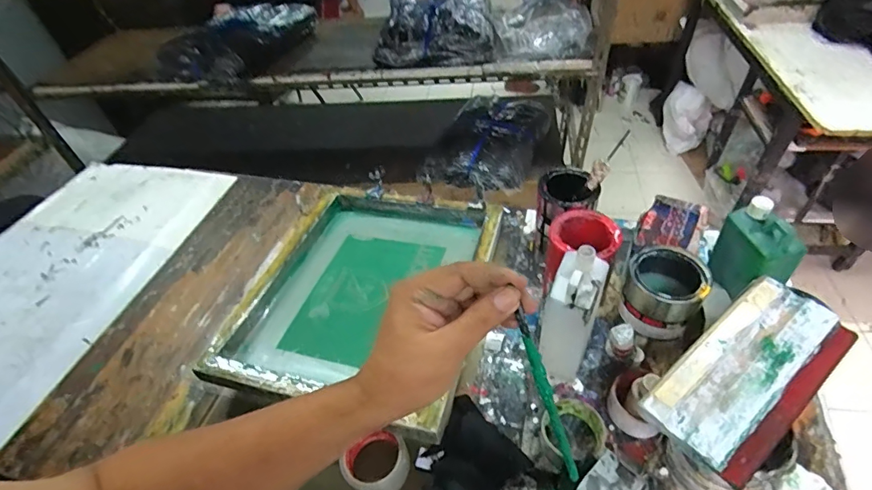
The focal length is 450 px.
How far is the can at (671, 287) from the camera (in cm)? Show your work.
Endpoints: (665, 246), (665, 340)
Physical span ≈ 14.3 cm
Span in the image = 340 - 246 = 94 px
Distance = focal length × physical span / span in the image = 450 × 14.3 / 94 = 68.5 cm
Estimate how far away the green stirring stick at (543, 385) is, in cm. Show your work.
Endpoints: (517, 310), (576, 483)
Physical span ≈ 14.3 cm
Span in the image = √((576 - 517)² + (483 - 310)²) = 183 px
Distance = focal length × physical span / span in the image = 450 × 14.3 / 183 = 35.2 cm
